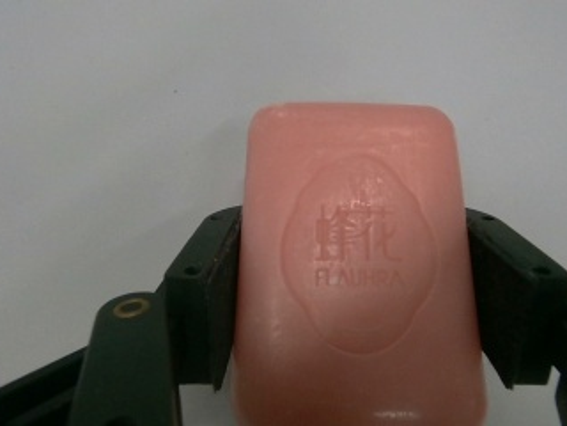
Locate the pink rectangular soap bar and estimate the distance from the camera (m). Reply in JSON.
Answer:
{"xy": [357, 267], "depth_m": 0.078}

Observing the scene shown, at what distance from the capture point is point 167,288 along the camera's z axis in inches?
2.74

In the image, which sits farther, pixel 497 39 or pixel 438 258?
pixel 497 39

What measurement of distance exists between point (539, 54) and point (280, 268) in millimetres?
126

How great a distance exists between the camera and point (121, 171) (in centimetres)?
12.0

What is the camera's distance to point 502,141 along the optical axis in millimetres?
121

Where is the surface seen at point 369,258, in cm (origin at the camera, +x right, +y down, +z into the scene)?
(1.8, 0.9, 7.8)

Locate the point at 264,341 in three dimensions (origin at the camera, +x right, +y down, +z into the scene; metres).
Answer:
(-0.004, 0.025, 0.076)

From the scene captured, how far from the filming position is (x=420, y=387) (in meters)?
0.072

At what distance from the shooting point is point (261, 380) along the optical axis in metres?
0.075

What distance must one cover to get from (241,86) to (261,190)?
5.8cm

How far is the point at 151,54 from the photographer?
5.23 inches

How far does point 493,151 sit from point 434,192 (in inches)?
2.12

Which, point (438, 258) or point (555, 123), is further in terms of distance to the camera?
point (555, 123)

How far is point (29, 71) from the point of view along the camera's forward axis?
0.431 ft

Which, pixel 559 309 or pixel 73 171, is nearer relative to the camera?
pixel 559 309

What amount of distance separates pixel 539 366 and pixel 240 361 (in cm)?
5.8

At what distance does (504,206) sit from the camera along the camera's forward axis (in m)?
0.115
